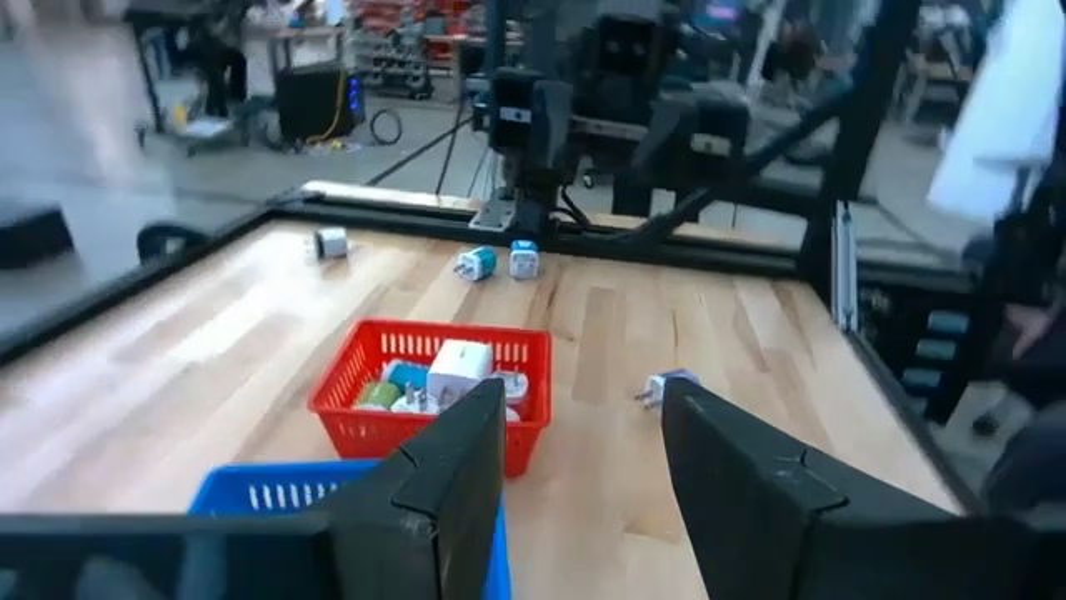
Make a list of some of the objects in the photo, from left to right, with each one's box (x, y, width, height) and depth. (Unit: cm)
- blue plastic basket: [190, 460, 321, 140]; 28.7 cm
- red plastic basket: [308, 320, 243, 157]; 43.5 cm
- white power adapter: [313, 227, 35, 33]; 64.9 cm
- green cylindrical object: [355, 382, 46, 28]; 38.7 cm
- blue and white plug: [381, 360, 49, 30]; 41.0 cm
- white power adapter: [390, 390, 51, 25]; 37.4 cm
- white power adapter: [426, 340, 67, 68]; 38.7 cm
- blue and white plug: [453, 247, 43, 35]; 61.9 cm

